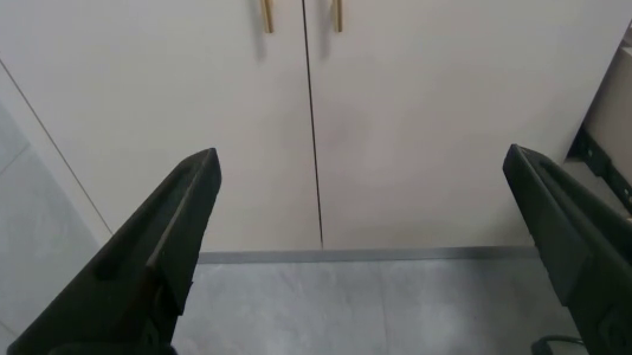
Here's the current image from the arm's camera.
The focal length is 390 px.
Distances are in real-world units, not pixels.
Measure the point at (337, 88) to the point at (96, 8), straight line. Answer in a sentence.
The Euclidean distance from the point at (337, 88) to the point at (96, 8) measures 29.4 cm.
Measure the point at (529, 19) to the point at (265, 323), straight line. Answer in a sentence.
The Euclidean distance from the point at (529, 19) to the point at (265, 323) measures 65.1 cm.
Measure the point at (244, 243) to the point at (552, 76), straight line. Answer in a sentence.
The Euclidean distance from the point at (244, 243) to the point at (552, 76) measures 55.9 cm.
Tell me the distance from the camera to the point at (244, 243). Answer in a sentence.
The distance from the camera to the point at (244, 243) comes out to 70.4 cm.
